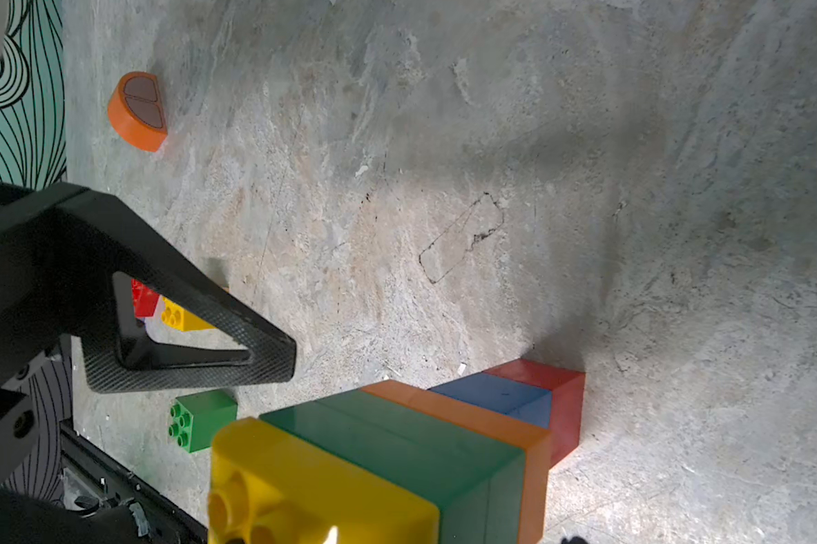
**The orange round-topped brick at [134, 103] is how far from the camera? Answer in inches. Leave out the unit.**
17.3

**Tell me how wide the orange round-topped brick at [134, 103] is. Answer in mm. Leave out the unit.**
49

